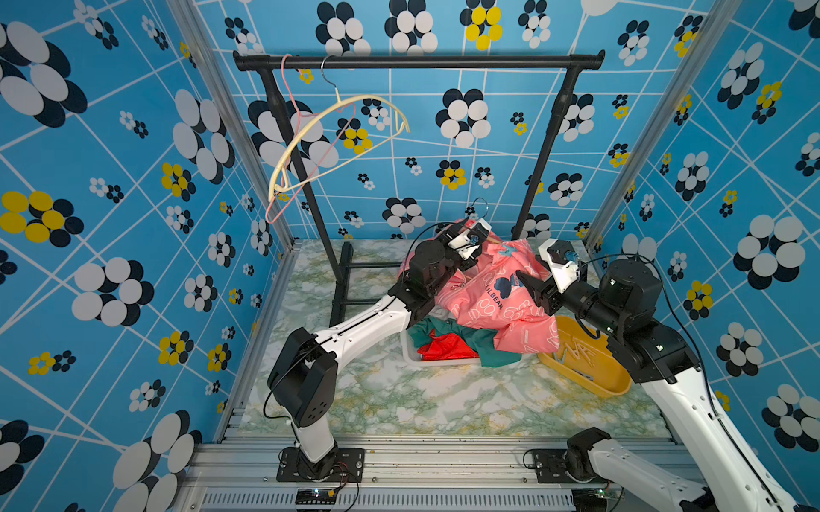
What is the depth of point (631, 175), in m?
0.998
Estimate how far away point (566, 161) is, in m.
1.002
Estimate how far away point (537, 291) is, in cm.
56.5
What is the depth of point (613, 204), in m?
1.087
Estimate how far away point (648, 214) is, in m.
0.954
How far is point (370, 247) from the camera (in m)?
1.218
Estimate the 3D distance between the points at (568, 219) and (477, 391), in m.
0.741
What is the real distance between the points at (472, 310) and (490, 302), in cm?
5.0
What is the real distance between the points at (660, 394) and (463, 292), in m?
0.425
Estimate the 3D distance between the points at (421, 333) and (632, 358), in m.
0.549
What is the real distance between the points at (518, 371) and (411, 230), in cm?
64.2
